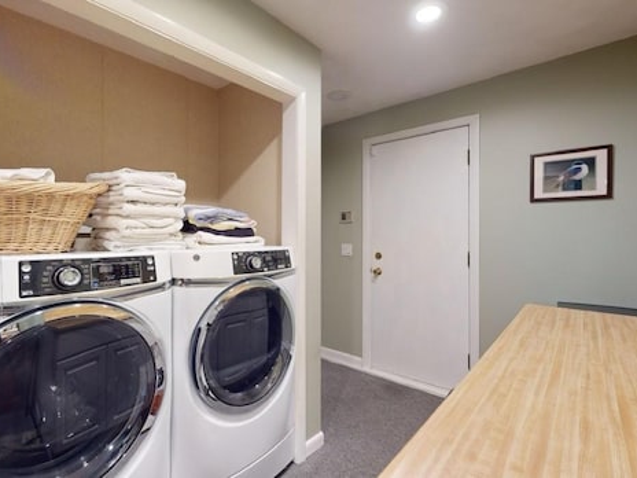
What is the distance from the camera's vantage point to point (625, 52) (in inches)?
79.1

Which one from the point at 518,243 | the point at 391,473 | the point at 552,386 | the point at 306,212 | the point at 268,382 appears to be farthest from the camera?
the point at 518,243

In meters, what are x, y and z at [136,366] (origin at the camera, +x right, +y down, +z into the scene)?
(-0.57, 0.40, 1.01)

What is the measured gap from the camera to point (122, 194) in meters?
1.18

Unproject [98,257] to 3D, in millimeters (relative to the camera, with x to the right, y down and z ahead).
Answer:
(-639, 54, 921)

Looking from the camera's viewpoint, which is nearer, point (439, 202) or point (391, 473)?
point (391, 473)

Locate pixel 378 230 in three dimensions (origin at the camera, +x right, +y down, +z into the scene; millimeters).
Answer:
(505, -78, 2964)

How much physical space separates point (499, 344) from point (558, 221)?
1516 millimetres

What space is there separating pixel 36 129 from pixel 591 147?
299 centimetres

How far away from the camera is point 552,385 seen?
81 centimetres

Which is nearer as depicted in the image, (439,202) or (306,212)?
(306,212)

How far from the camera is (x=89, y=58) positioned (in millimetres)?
1660

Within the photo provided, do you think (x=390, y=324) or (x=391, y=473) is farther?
(x=390, y=324)

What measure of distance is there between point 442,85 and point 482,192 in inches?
32.6

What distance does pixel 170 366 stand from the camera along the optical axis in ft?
3.56

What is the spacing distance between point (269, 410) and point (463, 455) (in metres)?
1.05

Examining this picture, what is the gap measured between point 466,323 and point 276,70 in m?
2.12

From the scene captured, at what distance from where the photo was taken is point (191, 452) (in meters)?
1.13

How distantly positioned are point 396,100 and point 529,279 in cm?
164

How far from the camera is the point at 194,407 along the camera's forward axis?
3.76 feet

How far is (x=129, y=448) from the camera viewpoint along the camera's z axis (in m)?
0.97

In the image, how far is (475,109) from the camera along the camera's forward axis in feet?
8.12

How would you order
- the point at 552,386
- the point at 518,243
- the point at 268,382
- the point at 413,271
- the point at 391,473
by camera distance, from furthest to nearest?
1. the point at 413,271
2. the point at 518,243
3. the point at 268,382
4. the point at 552,386
5. the point at 391,473
